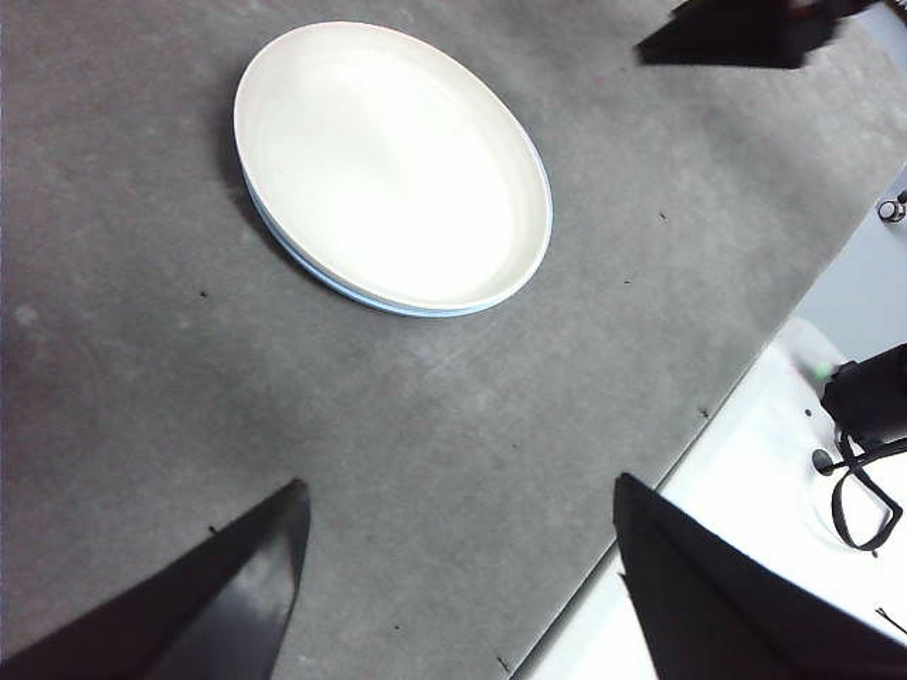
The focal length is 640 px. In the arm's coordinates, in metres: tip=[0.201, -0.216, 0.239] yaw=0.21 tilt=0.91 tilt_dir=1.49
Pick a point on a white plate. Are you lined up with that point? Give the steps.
White plate: at (391, 170)
Spot straight below the gripper: (309, 616)
Error right in the picture ≈ 0.021 m
Error up in the picture ≈ 0.266 m
Picture right, in the arm's axes = (cos(yaw), sin(yaw)) = (cos(0.21), sin(0.21)) = (0.978, 0.208)
Picture up, in the arm's axes = (-sin(yaw), cos(yaw)) = (-0.208, 0.978)
Move = error right × picture right + error up × picture up = 0.021 × (0.978, 0.208) + 0.266 × (-0.208, 0.978) = (-0.035, 0.265) m
Target = tip + move = (0.201, -0.216) + (-0.035, 0.265) = (0.166, 0.049) m
Distance to move = √((-0.035)² + 0.265²) = 0.267 m
Lined up (within 0.02 m)? 0.267 ≥ 0.02, so no
